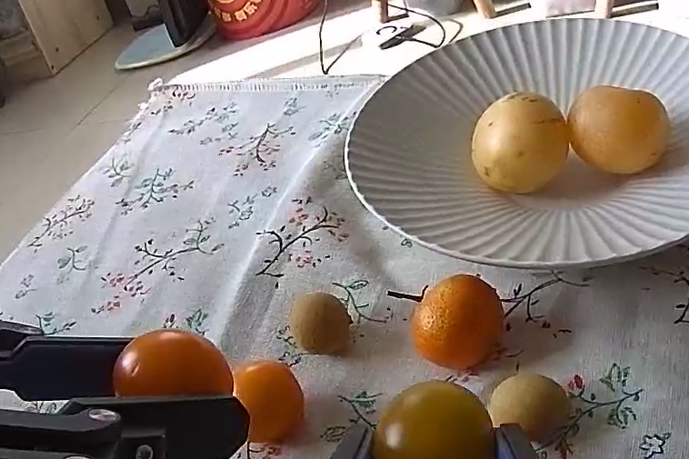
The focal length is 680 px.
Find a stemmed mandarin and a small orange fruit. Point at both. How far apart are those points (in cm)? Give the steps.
Stemmed mandarin: at (458, 319), depth ≈ 25.4 cm
Small orange fruit: at (266, 398), depth ≈ 25.2 cm
Offset across the image ≈ 7.9 cm
Depth offset = 25.4 − 25.2 = 0.2 cm
Straight-line distance = √(offset across the image² + depth offset²) = √(7.9² + 0.2²) = 7.9 cm
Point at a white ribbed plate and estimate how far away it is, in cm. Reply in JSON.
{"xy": [404, 193], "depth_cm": 31.5}
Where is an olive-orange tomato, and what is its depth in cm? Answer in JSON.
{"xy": [431, 443], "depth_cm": 13.1}
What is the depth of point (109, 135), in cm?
122.2
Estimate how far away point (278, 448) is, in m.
0.26
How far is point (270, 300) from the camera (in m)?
0.32
